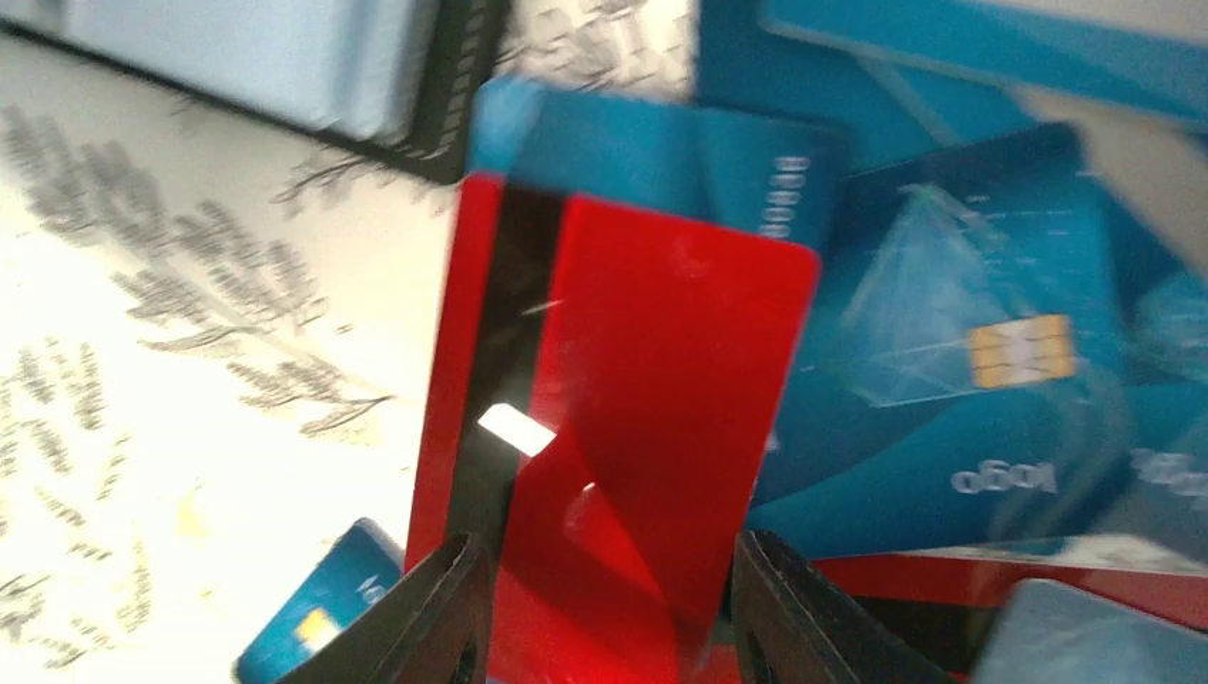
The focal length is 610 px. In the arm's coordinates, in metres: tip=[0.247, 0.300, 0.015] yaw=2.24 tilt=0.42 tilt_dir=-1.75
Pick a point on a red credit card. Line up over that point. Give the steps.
Red credit card: pixel (623, 314)
Spot straight below the gripper: (618, 565)
Error right in the image ≈ 0.001 m
Error up in the image ≈ 0.039 m
Image right, in the arm's axes = (cos(yaw), sin(yaw)) = (cos(2.24), sin(2.24)) = (-0.620, 0.784)
Image up, in the arm's axes = (-sin(yaw), cos(yaw)) = (-0.784, -0.620)
Move = error right · image right + error up · image up = 0.001 · (-0.620, 0.784) + 0.039 · (-0.784, -0.620) = (-0.031, -0.023) m
New position = tip + move = (0.247, 0.300) + (-0.031, -0.023) = (0.216, 0.277) m
Distance to move = √((-0.031)² + (-0.023)²) = 0.039 m
Lined up before moving (within 0.02 m)? 0.039 ≥ 0.02, so no
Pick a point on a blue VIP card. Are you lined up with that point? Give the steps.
Blue VIP card: pixel (358, 570)
Spot straight below the gripper: (618, 565)
Error right in the image ≈ -0.056 m
Error up in the image ≈ -0.012 m
Image right, in the arm's axes = (cos(yaw), sin(yaw)) = (cos(2.24), sin(2.24)) = (-0.620, 0.784)
Image up, in the arm's axes = (-sin(yaw), cos(yaw)) = (-0.784, -0.620)
Move = error right · image right + error up · image up = -0.056 · (-0.620, 0.784) + (-0.012) · (-0.784, -0.620) = (0.044, -0.036) m
New position = tip + move = (0.247, 0.300) + (0.044, -0.036) = (0.291, 0.264) m
Distance to move = √(0.044² + (-0.036)²) = 0.057 m
Lined up (within 0.02 m)? 0.057 ≥ 0.02, so no
